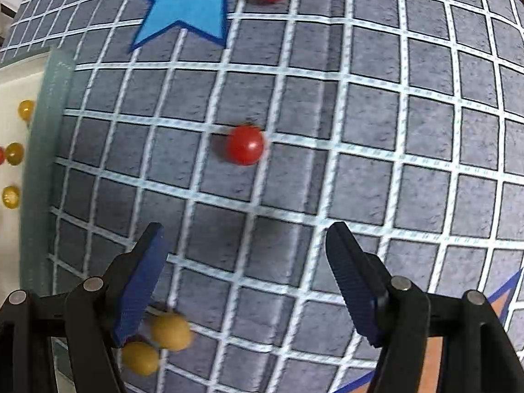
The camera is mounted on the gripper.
For the red cherry tomato near (246, 143), is its width over 5 centimeters? Return JSON. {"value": false}
Depth estimate for the red cherry tomato near (246, 143), please. I need it in cm. Return JSON. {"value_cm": 15.4}
